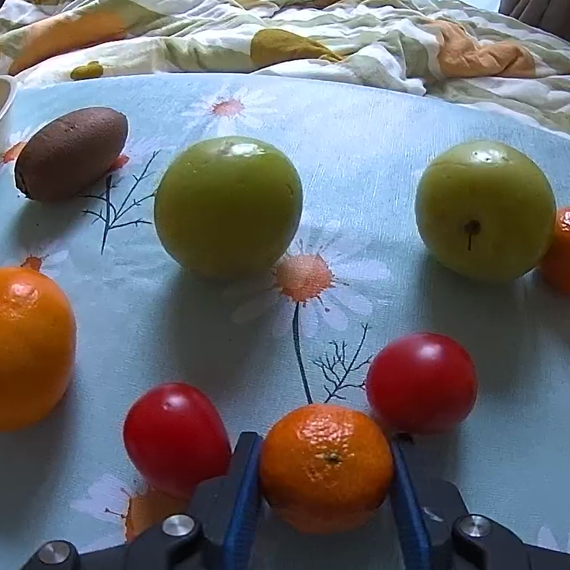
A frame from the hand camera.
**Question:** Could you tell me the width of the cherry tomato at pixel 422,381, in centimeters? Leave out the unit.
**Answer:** 3.3

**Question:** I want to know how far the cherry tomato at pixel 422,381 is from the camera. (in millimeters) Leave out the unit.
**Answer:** 113

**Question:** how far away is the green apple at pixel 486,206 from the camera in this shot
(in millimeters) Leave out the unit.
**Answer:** 126

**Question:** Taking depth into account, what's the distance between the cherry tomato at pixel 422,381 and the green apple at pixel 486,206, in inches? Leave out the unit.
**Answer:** 2.5

